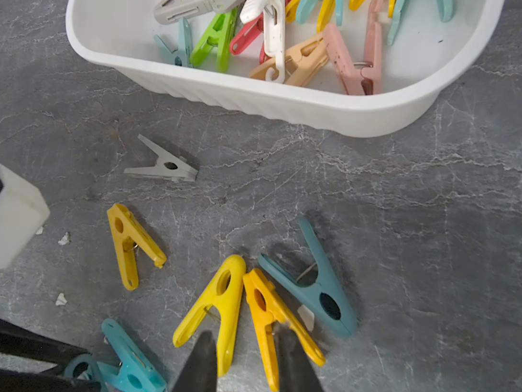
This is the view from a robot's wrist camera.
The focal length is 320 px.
Tell me whether the jaws would still fall short of the grey clothespin at [165, 168] once pushed 300 millimeters along their axis. True or false?
false
Is the grey clothespin at [165, 168] on the gripper's right or left side?
left
